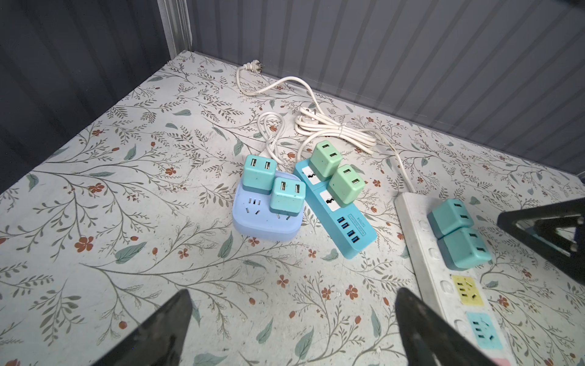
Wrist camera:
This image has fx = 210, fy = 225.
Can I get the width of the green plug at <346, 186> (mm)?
About 48 mm.

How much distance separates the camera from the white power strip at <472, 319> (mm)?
About 253 mm.

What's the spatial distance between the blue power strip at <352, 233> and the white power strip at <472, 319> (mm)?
About 170 mm.

